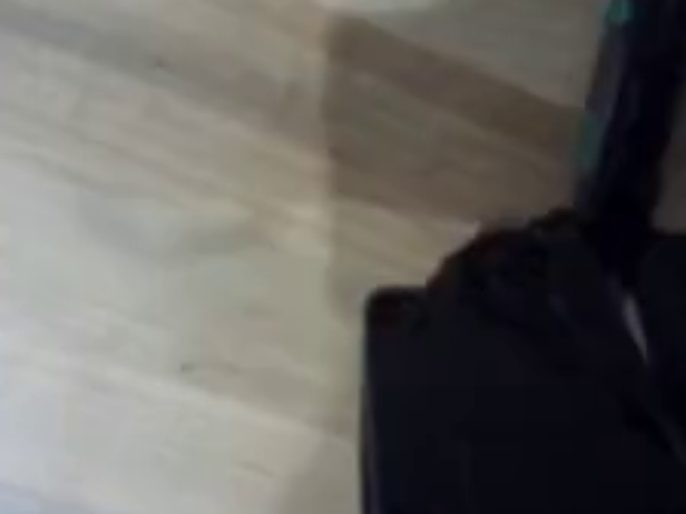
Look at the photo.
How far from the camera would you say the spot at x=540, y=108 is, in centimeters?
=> 19.2
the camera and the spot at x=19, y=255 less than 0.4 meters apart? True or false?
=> True
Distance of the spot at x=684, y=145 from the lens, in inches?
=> 7.8
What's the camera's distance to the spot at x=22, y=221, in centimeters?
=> 20.7
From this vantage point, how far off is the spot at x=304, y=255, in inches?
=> 8.4
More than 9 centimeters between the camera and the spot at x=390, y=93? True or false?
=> True
